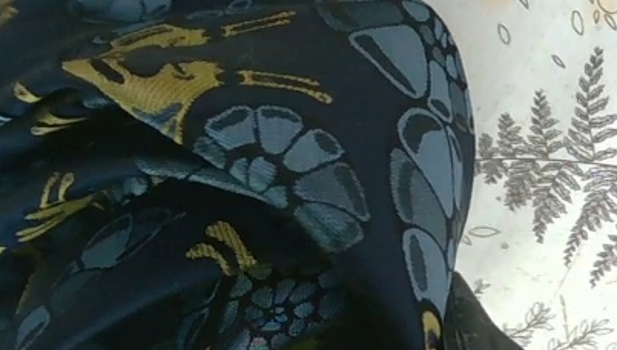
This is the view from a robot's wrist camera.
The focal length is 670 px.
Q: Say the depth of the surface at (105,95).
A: 11.4 cm.
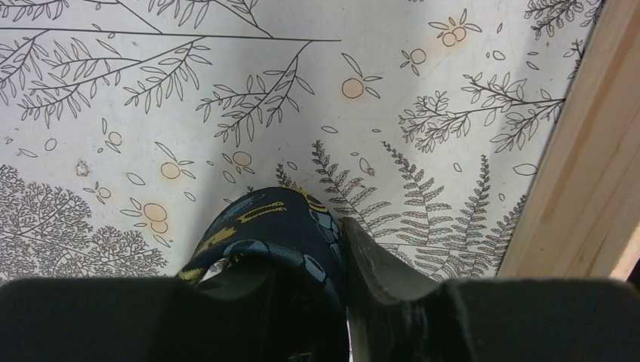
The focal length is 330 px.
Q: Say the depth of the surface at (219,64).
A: 12.9 cm.
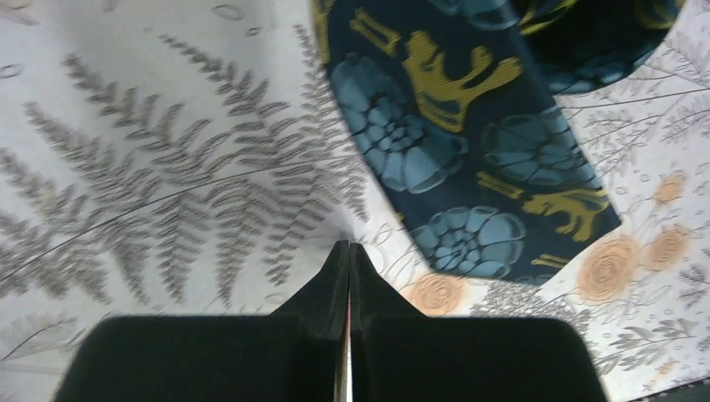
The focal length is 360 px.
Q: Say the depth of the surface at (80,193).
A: 12.2 cm.
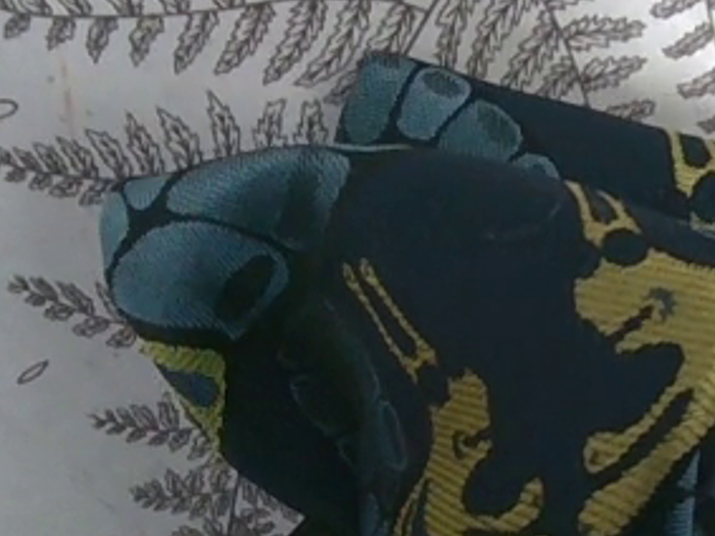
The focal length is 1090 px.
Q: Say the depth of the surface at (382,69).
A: 13.1 cm.
